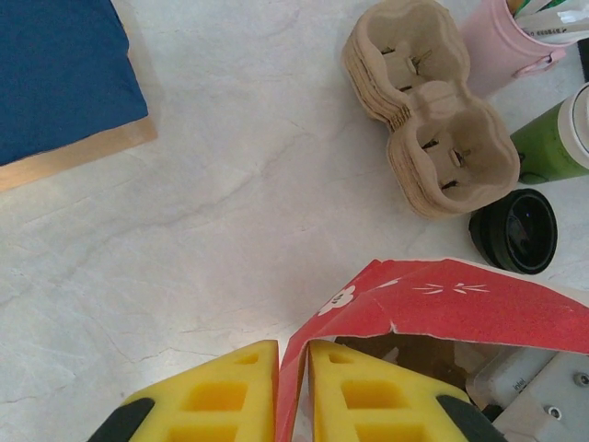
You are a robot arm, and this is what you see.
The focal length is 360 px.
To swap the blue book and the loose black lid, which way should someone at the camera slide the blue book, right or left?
right
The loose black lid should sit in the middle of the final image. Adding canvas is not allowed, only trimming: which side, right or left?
left
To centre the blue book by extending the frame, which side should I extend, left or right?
left
